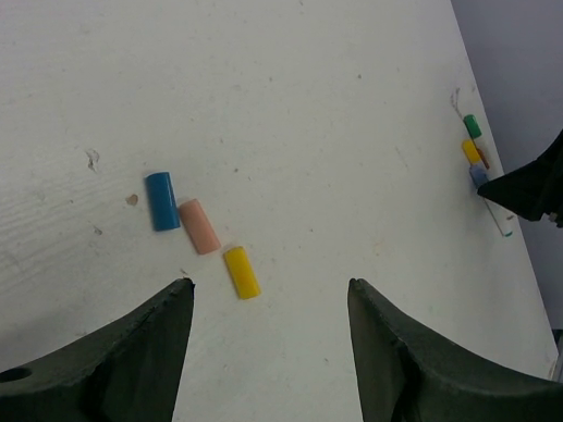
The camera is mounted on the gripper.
Q: Point <380, 384>: more than 20 centimeters from the lens or not? (Y/N)
A: N
Q: the depth at point <562, 306>? Roughly is fine.
A: 67 centimeters
Q: So how far away from us is point <372, 126> in this picture? Roughly is fine.
A: 38 centimeters
Q: Estimate depth: point <139, 198>. Roughly is fine.
A: 22 centimeters
Q: For this image, determine the depth of point <459, 138>. Roughly is fine.
A: 51 centimeters
